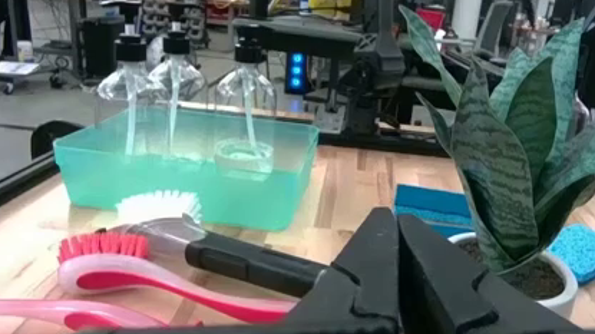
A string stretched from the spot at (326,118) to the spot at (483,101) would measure 52 cm.
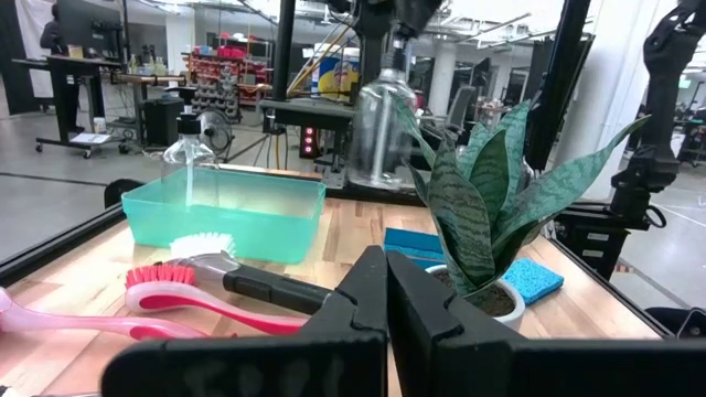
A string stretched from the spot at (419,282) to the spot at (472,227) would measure 23 cm.
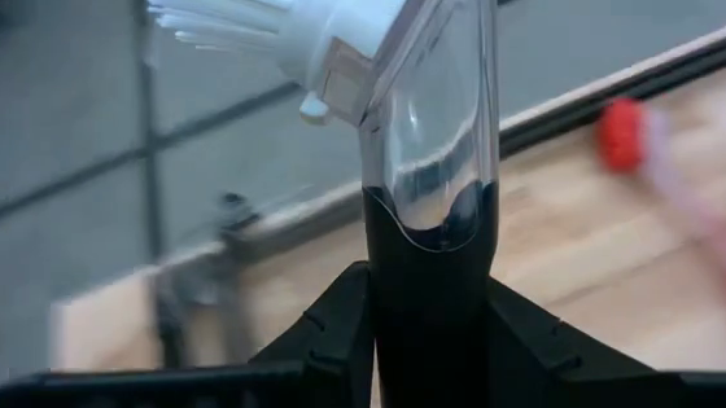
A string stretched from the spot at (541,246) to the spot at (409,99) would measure 34 cm.
